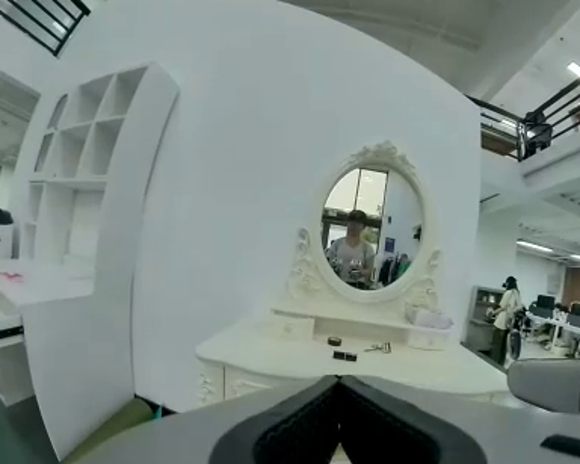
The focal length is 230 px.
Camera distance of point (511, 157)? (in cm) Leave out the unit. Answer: 241.1
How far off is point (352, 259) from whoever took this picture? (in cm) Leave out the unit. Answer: 93.9
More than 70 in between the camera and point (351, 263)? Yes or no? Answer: no
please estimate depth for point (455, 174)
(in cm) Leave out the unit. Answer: 90.1
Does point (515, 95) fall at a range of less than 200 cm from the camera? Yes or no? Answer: no
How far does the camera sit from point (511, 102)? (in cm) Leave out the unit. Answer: 307.3
